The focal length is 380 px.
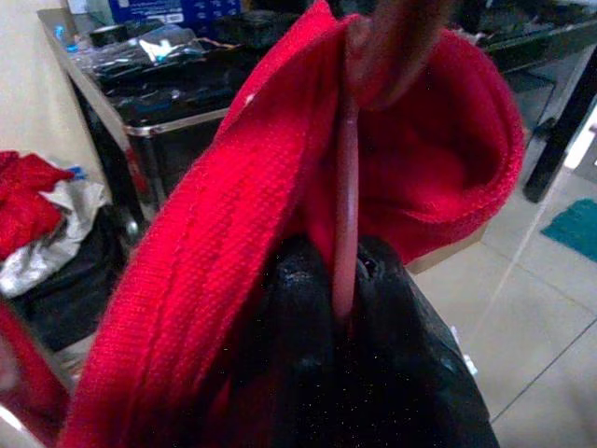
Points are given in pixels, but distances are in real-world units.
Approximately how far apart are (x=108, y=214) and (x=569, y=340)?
4.233 feet

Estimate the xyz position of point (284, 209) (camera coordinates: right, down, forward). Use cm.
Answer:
(-0.3, -0.3, 6.7)

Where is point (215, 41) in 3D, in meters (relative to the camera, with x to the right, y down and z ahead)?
(-0.150, -0.321, 0.661)

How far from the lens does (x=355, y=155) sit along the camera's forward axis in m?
0.076

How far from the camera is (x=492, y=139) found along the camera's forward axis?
7.8cm

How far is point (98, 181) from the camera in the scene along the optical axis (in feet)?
3.746

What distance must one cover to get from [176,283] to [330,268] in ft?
0.097

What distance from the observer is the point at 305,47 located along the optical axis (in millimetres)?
69

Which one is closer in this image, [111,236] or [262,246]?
[262,246]

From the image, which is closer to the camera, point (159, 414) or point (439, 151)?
point (159, 414)

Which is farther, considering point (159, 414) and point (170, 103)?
point (170, 103)

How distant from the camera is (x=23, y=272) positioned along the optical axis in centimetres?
83.6

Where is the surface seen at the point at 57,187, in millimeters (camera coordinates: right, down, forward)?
(-601, -95, 934)

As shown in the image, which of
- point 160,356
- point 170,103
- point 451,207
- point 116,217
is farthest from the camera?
point 116,217

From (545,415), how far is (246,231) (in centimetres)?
106.5

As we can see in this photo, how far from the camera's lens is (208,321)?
0.209 feet

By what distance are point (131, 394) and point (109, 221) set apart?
1.101 m

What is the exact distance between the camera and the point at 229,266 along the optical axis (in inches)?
2.55

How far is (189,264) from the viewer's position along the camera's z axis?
2.49 inches

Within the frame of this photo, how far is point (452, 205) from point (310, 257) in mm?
36

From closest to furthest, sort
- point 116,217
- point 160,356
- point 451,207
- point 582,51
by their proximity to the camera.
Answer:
point 160,356 → point 451,207 → point 582,51 → point 116,217

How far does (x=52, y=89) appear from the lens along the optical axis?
3.144ft
